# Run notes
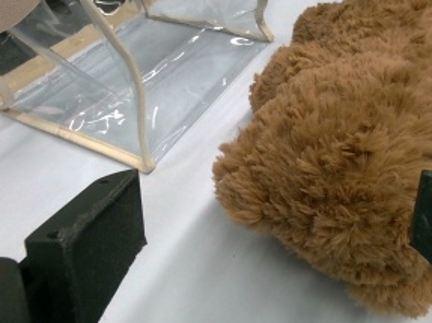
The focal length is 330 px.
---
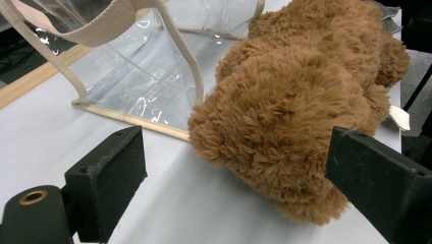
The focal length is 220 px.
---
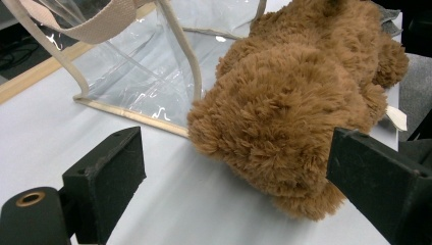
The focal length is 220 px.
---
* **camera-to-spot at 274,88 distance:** 15 centimeters
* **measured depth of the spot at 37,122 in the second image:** 30 centimeters
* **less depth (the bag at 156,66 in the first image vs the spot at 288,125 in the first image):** the spot at 288,125 in the first image
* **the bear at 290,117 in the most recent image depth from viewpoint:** 14 centimeters
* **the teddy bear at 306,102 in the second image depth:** 14 centimeters
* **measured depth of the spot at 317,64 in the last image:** 15 centimeters
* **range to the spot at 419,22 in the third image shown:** 39 centimeters
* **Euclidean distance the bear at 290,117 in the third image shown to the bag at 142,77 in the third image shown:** 28 centimeters
